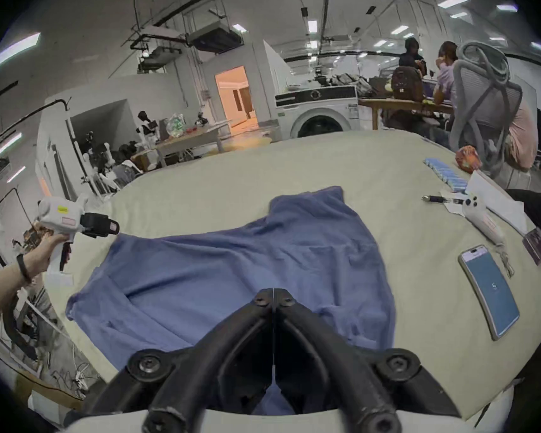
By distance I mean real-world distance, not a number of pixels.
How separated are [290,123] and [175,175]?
2.820 feet

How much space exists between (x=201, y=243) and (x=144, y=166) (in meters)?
4.728

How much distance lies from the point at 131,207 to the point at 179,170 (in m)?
0.403

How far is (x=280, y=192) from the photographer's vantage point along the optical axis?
441 mm

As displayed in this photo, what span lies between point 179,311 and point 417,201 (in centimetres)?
46.7

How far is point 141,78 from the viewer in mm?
3283

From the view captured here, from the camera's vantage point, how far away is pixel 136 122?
3.515 metres

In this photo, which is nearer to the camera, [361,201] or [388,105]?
[361,201]

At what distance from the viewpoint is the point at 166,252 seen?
1.023 feet

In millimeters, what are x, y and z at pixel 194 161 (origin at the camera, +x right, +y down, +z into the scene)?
(-509, -366, 1094)

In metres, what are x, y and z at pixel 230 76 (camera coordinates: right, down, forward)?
(-1.362, -4.713, 4.781)

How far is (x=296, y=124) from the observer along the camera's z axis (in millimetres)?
1180

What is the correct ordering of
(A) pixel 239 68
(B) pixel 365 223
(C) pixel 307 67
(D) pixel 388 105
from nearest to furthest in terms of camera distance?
(B) pixel 365 223 → (D) pixel 388 105 → (A) pixel 239 68 → (C) pixel 307 67

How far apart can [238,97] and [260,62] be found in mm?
1427

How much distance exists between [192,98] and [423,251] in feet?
21.730

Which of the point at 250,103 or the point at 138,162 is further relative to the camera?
the point at 250,103

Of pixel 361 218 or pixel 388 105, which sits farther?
pixel 388 105

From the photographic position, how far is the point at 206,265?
273 mm

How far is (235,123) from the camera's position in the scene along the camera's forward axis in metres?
5.777

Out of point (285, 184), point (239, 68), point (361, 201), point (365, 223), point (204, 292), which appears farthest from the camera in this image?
point (239, 68)

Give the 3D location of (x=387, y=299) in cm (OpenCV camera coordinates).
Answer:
(13.6, 9.7, 16.6)

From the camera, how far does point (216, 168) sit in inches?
30.92

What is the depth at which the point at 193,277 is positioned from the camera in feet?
0.859
